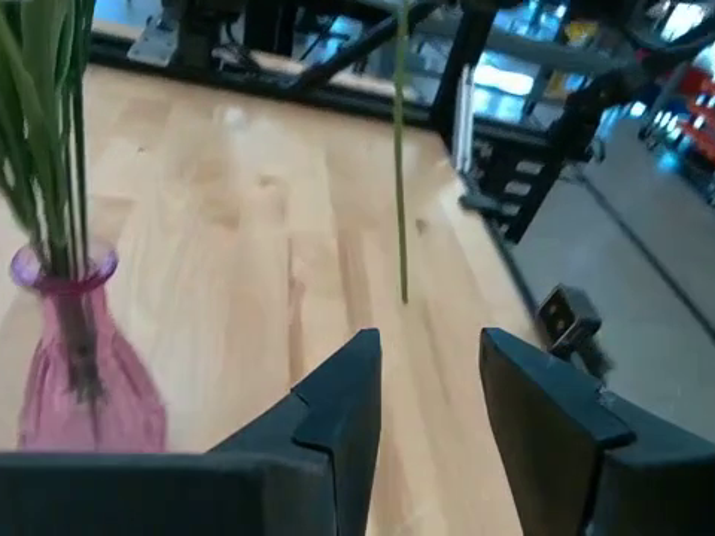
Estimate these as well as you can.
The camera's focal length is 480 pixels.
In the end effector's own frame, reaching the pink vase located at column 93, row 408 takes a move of 15.7 centimeters left, 9.1 centimeters down and 10.6 centimeters forward.
